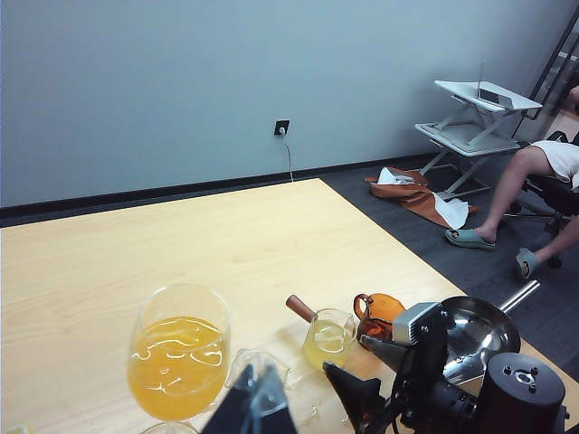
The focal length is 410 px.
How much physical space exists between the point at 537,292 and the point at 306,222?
78.63 inches

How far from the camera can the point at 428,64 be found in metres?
2.842

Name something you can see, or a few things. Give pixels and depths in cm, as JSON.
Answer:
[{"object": "goblet", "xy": [178, 361], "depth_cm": 29.0}, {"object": "steel pan", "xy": [475, 330], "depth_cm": 61.5}]

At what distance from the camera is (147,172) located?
207.3cm

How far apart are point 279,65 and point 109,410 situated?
6.596ft

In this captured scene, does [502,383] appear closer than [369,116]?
Yes

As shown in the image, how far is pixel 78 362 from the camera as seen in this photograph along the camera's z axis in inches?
18.39

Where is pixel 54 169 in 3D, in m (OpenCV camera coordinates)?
(-1.051, -0.211, 1.789)

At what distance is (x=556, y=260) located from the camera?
2538 mm

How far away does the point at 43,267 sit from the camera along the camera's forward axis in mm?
572

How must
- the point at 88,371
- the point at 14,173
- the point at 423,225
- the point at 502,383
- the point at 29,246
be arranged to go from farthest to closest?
the point at 423,225, the point at 14,173, the point at 29,246, the point at 88,371, the point at 502,383

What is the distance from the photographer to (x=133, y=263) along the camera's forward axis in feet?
2.019

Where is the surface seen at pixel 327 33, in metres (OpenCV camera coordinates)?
(0.161, -0.998, 2.233)

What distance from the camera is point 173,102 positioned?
1.937 metres

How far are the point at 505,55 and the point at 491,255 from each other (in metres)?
1.756

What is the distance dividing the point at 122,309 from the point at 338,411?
304 millimetres

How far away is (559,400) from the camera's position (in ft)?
1.067

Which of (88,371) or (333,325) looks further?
(333,325)
